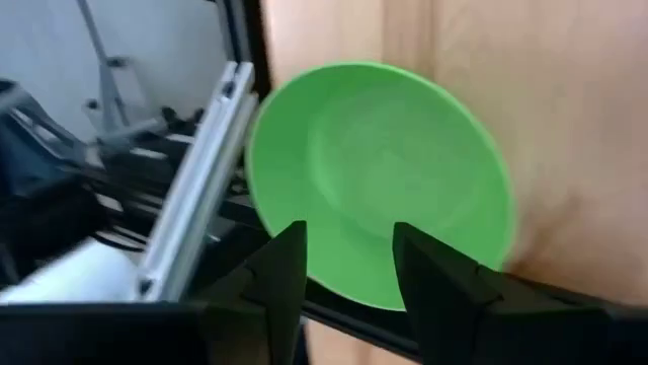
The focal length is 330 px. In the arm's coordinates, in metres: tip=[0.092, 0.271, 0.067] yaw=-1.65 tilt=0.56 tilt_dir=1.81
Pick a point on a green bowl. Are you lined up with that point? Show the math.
Green bowl: pixel (375, 156)
Going straight down, the gripper lands at: (420, 154)
Error right in the image: about -0.024 m
Error up in the image: about -0.007 m
Image right, in the arm's axes = (cos(yaw), sin(yaw)) = (cos(-1.65), sin(-1.65)) = (-0.079, -0.997)
Image up, in the arm's axes = (-sin(yaw), cos(yaw)) = (0.997, -0.079)
Move = error right * image right + error up * image up = -0.024 * (-0.079, -0.997) + (-0.007) * (0.997, -0.079) = (-0.005, 0.024) m
Target = tip + move = (0.092, 0.271) + (-0.005, 0.024) = (0.087, 0.295) m
Length of the move = sqrt((-0.005)^2 + 0.024^2) = 0.025 m
Lined up (within 0.02 m)? 0.025 >= 0.02, so no
